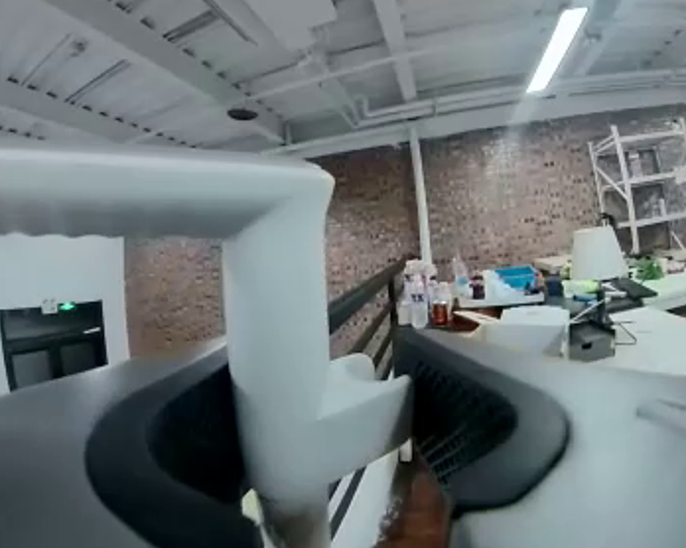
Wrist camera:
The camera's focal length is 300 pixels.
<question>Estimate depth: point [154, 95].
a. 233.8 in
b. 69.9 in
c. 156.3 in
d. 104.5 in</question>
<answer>d.</answer>
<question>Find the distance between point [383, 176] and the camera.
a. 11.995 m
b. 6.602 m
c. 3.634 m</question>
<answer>c.</answer>
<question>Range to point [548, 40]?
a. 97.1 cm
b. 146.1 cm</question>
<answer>b.</answer>
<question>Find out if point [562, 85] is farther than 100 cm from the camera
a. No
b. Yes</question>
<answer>b.</answer>
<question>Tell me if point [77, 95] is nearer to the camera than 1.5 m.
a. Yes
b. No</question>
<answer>b.</answer>
